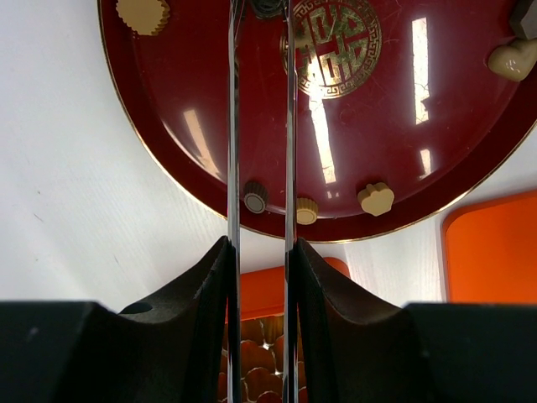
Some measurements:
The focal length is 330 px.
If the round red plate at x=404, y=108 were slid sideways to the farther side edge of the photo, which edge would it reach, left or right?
left
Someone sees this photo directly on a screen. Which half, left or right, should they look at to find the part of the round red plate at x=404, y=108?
right
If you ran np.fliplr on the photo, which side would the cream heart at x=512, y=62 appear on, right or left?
left
